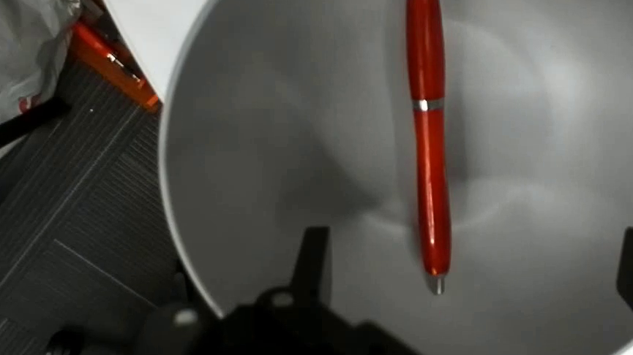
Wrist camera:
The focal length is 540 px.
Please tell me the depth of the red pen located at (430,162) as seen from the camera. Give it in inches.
Approximately 8.1 in

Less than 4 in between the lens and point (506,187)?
Nope

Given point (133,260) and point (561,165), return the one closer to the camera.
Point (561,165)

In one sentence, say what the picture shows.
The picture shows a close view from above of a red pen resting in a round grey-white container, with dark gripper parts at the edges.

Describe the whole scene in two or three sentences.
A shiny red pen with a silver band and metal tip lies inside a large, round grey-white container. Dark gripper parts show at the bottom and right edges. On the left are a dark, striped floor-like surface, a crumpled translucent bag and some orange-red items.

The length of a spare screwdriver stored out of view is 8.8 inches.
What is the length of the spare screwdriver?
8.8 inches

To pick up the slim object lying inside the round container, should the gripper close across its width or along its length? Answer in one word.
Width

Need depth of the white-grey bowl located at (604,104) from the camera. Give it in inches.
Approximately 7.7 in

